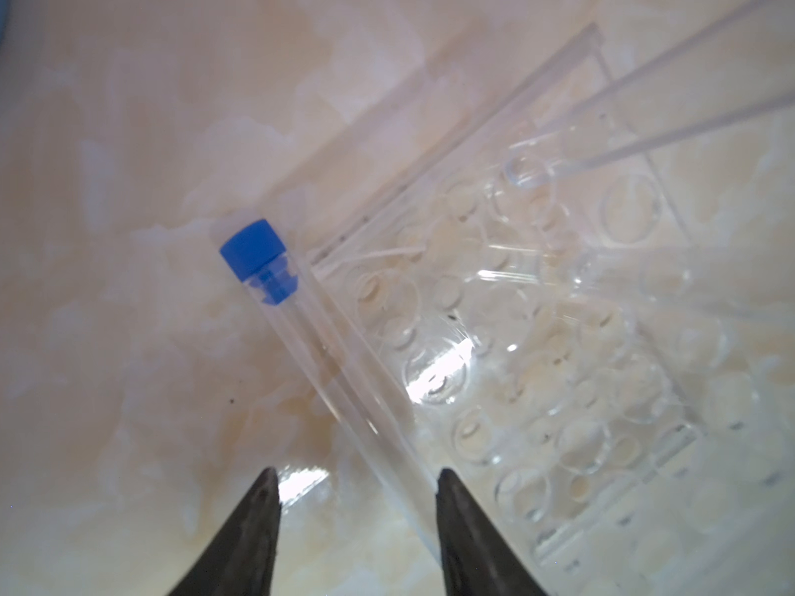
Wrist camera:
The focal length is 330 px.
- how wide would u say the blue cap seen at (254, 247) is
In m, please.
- 0.012 metres
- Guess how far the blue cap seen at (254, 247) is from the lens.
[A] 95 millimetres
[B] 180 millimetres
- A
